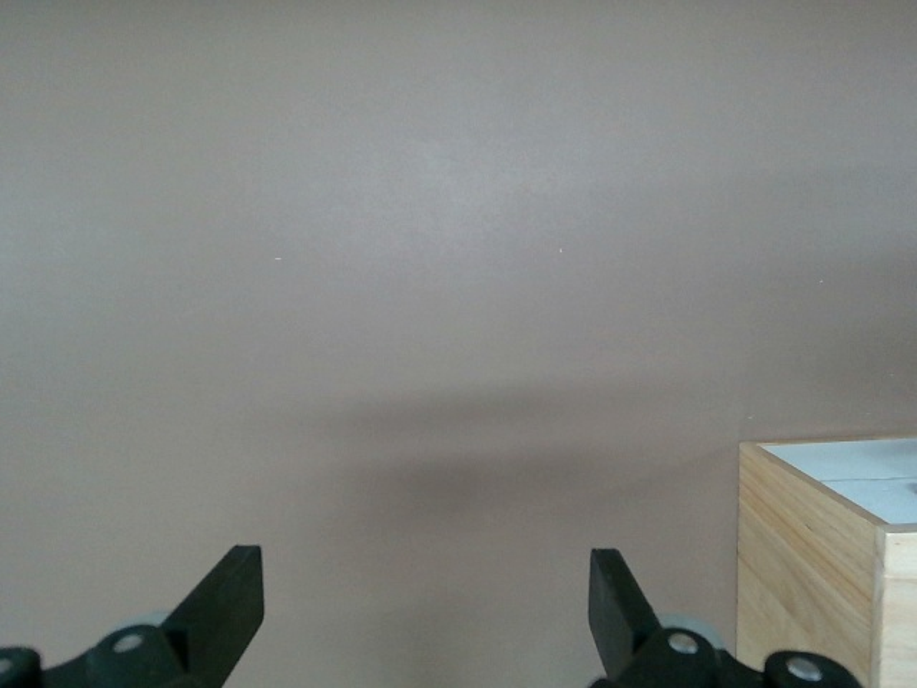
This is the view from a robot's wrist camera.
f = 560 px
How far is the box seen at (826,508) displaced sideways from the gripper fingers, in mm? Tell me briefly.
For the box seen at (826,508): 286 mm right.
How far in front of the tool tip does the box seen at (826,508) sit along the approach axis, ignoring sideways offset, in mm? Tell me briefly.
Looks like 249 mm.
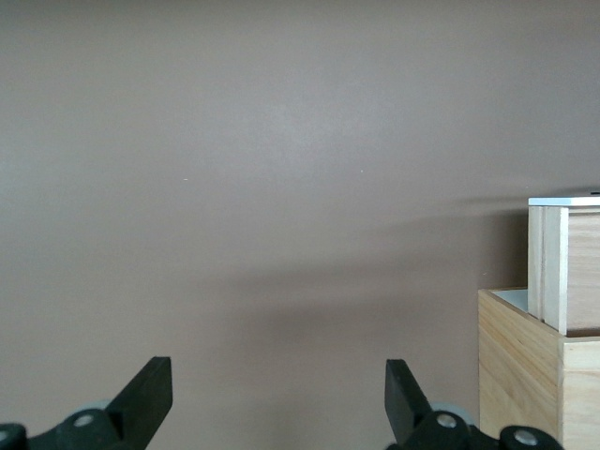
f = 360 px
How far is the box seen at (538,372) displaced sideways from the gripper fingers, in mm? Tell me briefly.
For the box seen at (538,372): 287 mm right.
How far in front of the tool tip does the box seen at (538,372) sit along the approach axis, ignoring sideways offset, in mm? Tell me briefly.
Looks like 249 mm.
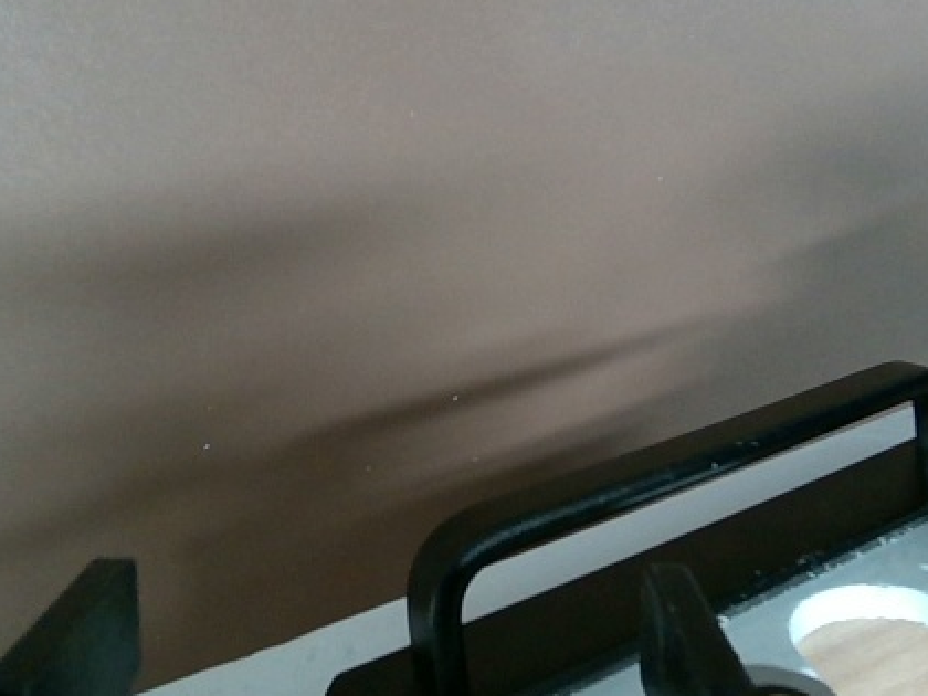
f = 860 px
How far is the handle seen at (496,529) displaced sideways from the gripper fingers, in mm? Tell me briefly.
For the handle seen at (496,529): 21 mm right.
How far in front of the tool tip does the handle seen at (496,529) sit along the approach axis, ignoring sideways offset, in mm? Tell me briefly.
Looks like 27 mm.
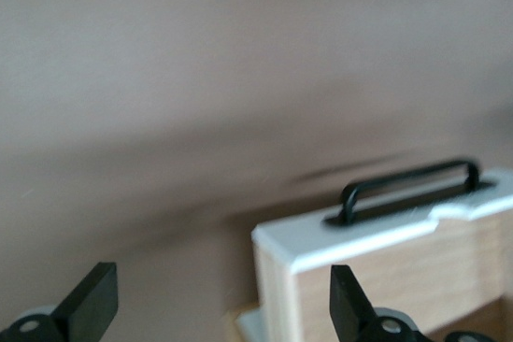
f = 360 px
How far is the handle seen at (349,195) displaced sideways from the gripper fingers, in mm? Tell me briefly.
For the handle seen at (349,195): 106 mm right.
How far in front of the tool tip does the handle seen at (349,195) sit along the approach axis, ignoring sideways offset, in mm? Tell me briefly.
Looks like 176 mm.
